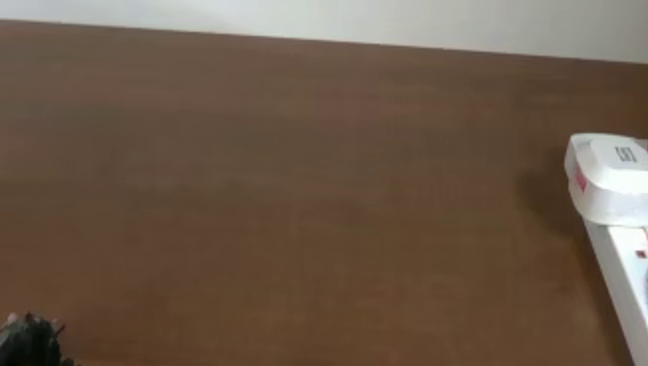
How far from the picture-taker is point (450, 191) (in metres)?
0.420

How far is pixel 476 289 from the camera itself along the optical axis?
349 millimetres

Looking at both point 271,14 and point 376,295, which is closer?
point 376,295

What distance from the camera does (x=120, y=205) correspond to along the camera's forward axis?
404mm

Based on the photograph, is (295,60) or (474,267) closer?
(474,267)

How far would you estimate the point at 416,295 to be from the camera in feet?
1.130

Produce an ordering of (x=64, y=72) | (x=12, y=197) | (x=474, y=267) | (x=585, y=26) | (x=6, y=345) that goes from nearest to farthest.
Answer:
(x=6, y=345)
(x=474, y=267)
(x=12, y=197)
(x=64, y=72)
(x=585, y=26)

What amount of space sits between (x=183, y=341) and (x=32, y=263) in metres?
0.104

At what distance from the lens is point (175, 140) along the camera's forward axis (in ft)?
1.534

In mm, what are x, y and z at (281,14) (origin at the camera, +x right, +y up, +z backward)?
(-40, 161, -611)

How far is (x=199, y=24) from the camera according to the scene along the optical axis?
62.5 cm

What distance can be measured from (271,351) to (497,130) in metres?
0.263

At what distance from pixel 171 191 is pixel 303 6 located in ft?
0.873

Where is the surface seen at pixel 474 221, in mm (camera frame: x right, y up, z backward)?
(93, -24, -395)

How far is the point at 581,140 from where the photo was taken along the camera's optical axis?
374 millimetres

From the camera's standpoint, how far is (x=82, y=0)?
2.044ft

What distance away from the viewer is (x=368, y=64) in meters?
0.578

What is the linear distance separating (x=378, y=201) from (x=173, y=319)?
0.477 ft

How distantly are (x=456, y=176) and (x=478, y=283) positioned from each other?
10.2 centimetres

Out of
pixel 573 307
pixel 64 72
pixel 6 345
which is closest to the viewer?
pixel 6 345

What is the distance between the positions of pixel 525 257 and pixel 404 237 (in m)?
0.071

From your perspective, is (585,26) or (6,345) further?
(585,26)

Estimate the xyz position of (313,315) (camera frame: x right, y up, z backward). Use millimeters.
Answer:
(-5, -66, -334)
